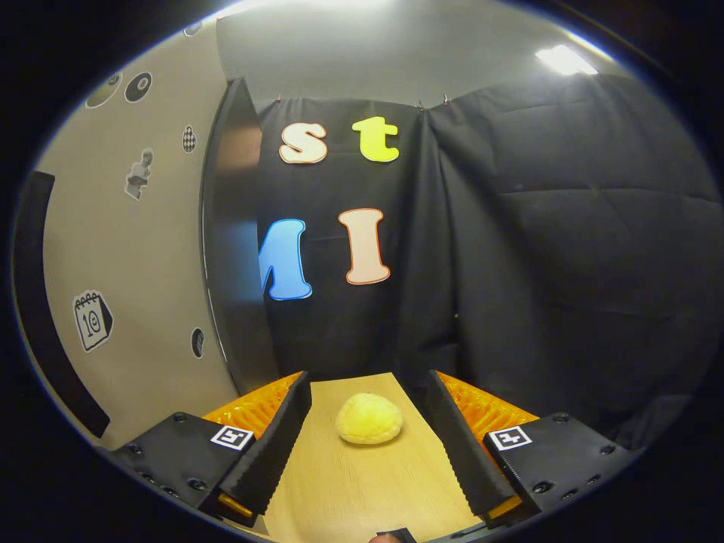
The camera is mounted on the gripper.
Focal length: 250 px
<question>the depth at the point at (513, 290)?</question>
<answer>Depth: 0.689 meters.</answer>
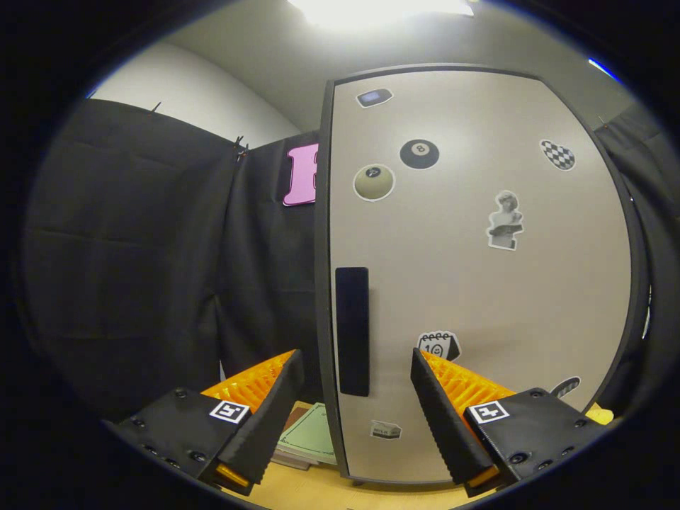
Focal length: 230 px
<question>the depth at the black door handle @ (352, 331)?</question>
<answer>Depth: 0.192 meters.</answer>
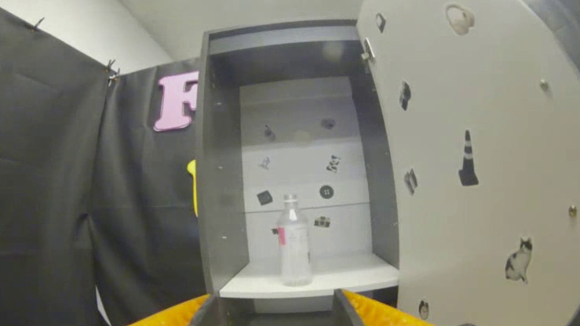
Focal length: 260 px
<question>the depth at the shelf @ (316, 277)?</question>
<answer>Depth: 0.496 meters.</answer>
